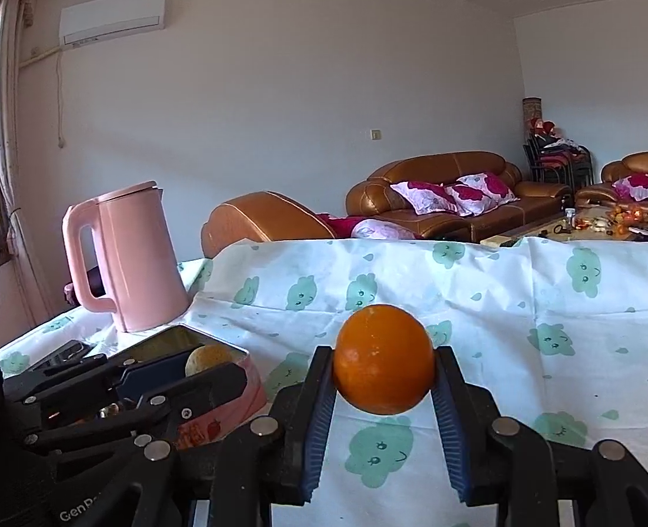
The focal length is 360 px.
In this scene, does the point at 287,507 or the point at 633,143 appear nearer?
the point at 287,507

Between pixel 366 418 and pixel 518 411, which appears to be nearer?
pixel 518 411

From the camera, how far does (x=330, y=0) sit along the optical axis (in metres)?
2.568

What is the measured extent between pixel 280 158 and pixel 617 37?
13.176 ft

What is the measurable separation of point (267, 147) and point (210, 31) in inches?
41.26

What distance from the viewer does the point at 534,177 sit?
3650 millimetres

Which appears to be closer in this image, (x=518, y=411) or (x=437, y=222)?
(x=518, y=411)

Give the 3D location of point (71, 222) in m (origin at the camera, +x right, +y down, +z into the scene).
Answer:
(-0.371, -0.058, 0.428)

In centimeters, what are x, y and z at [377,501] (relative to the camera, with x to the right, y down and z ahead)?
(2.6, 14.3, 18.1)

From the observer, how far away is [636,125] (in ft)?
8.704

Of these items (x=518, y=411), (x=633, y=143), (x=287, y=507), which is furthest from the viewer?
(x=633, y=143)

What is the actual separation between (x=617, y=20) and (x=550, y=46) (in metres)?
1.040

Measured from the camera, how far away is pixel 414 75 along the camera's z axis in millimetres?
3086

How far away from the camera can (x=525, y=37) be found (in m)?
3.573

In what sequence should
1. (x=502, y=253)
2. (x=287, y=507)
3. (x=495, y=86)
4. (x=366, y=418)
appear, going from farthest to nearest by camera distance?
(x=495, y=86) → (x=502, y=253) → (x=366, y=418) → (x=287, y=507)

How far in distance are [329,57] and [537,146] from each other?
2.612m

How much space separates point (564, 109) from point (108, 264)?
4807 mm

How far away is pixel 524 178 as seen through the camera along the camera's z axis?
3822 millimetres

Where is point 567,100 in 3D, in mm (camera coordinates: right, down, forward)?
(2919, -2056, 3368)

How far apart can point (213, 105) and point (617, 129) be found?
415.9 cm

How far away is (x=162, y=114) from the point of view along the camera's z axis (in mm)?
2206

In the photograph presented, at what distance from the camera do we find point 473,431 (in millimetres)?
69

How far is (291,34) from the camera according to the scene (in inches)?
98.63
